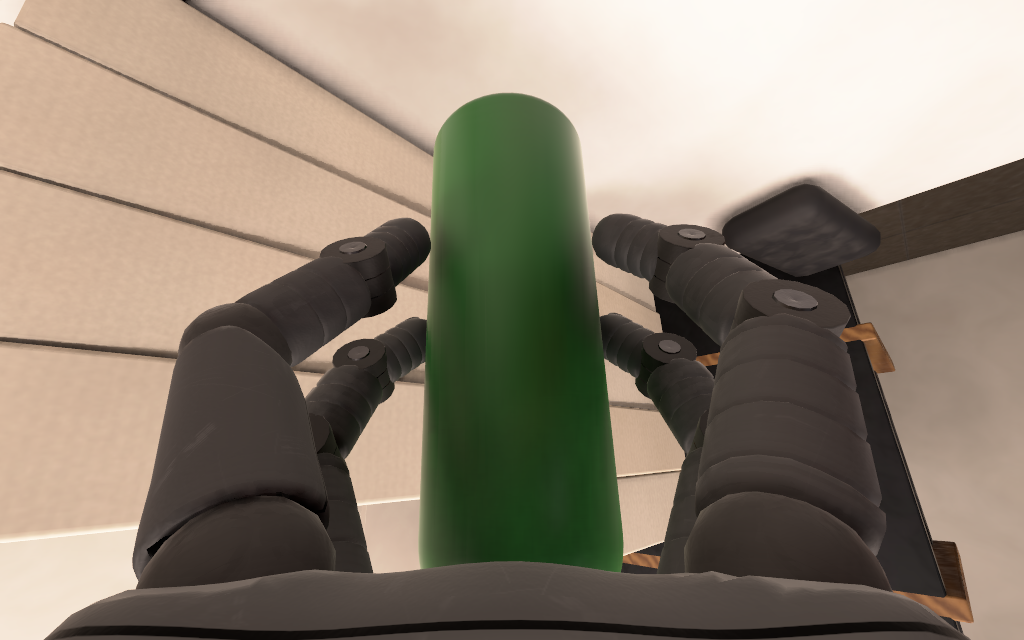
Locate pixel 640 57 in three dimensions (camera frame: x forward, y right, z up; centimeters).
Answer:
(52.6, 16.8, 34.4)

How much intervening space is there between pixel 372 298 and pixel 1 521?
1.172 feet

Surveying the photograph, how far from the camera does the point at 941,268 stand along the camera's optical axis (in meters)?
2.930

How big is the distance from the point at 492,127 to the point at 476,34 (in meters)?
0.460

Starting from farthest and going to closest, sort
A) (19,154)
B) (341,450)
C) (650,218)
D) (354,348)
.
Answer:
1. (650,218)
2. (19,154)
3. (354,348)
4. (341,450)

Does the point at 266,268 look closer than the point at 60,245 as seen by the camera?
No

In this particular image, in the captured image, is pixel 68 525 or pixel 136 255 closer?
pixel 68 525

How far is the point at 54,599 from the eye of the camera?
194.8 centimetres

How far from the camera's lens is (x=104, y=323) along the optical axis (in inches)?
12.53

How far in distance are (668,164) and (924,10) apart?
1.098 feet

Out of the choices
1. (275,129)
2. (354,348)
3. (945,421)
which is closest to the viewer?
(354,348)

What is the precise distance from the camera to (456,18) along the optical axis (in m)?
0.472

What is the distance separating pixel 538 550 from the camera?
9.2cm

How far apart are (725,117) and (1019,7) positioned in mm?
317

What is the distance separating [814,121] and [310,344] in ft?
2.716

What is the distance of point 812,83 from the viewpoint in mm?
573

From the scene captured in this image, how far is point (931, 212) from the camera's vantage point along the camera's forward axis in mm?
2443

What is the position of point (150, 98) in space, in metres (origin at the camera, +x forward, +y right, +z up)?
(0.384, -0.345, 0.211)

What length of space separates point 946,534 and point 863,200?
3253 mm

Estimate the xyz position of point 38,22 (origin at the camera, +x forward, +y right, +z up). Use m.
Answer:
(0.340, -0.401, 0.252)

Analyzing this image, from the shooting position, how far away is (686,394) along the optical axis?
0.108m

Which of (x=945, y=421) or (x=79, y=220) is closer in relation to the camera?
(x=79, y=220)

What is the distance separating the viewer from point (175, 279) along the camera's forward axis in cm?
35.7
